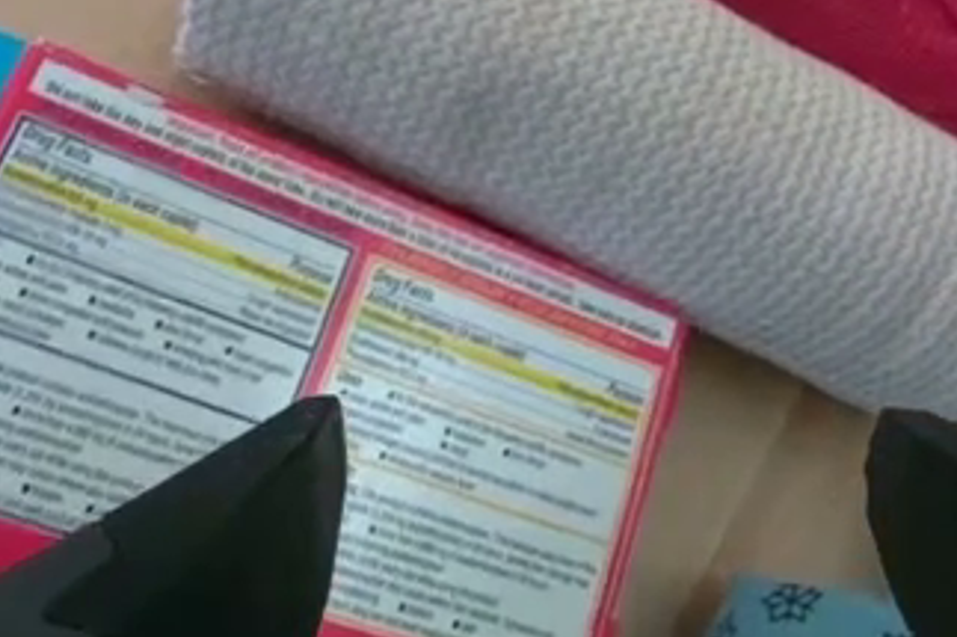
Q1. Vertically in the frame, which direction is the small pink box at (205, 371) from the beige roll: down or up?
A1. down

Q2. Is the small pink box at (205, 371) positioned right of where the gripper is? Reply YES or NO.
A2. NO

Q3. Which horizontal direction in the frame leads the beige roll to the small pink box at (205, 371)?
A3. left

